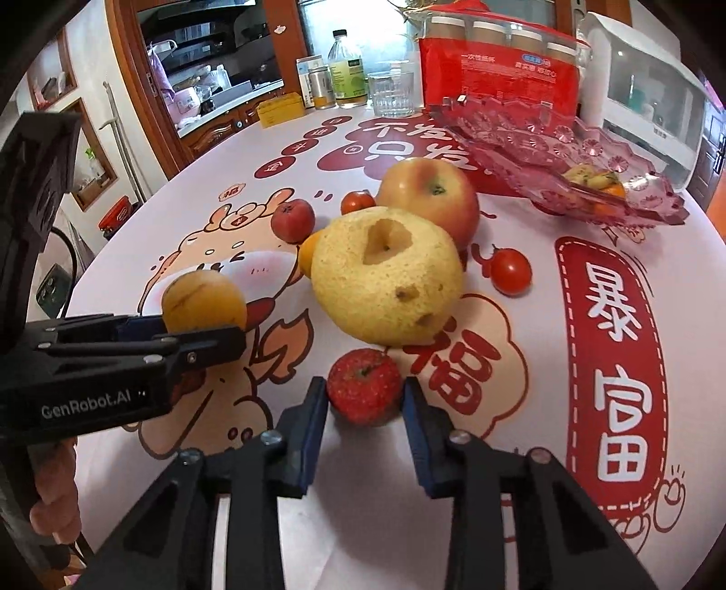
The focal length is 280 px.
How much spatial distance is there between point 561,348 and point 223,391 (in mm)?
200

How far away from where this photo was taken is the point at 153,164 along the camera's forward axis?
92.9 centimetres

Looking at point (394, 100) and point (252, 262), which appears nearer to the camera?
point (252, 262)

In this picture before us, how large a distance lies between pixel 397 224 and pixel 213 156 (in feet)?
1.742

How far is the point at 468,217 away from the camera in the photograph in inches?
5.84

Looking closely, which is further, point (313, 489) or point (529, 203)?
point (529, 203)

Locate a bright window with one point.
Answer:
(363, 27)

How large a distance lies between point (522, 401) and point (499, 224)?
14.3cm

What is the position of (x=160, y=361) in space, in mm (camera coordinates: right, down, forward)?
(-66, 16, 71)

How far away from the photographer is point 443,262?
0.109m

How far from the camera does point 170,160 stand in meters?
0.879

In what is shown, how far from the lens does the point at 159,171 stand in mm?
962

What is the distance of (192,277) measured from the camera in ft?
0.417

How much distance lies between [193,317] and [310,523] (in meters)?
0.115

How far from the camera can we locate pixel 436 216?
5.64 inches

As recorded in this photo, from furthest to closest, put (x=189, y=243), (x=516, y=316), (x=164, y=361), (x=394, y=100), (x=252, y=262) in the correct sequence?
(x=394, y=100), (x=189, y=243), (x=252, y=262), (x=516, y=316), (x=164, y=361)

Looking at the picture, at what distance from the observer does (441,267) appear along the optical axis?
108 millimetres

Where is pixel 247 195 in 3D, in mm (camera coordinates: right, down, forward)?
(-135, -136, 283)
